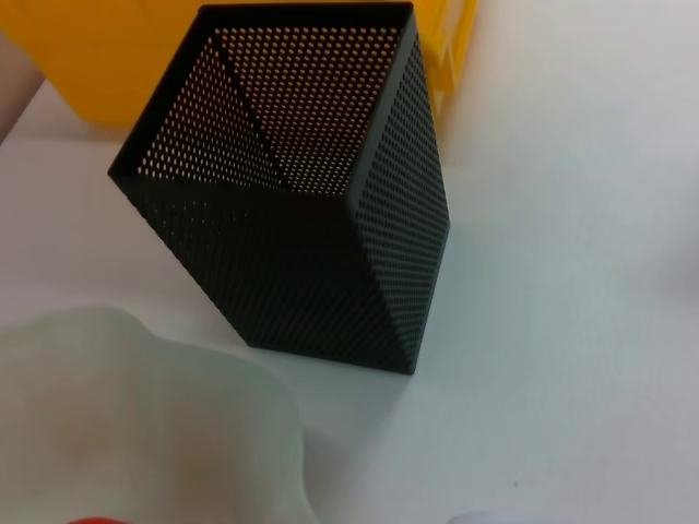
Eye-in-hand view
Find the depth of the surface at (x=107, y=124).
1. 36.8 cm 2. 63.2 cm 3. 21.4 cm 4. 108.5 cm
1

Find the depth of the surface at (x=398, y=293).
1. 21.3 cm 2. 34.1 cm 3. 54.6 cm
1

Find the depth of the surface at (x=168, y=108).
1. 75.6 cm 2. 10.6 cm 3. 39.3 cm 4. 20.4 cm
4

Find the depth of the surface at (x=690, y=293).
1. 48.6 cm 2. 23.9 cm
2

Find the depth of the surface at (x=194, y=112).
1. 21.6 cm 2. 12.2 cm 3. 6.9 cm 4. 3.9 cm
1

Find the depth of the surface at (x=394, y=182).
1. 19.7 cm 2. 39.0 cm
1

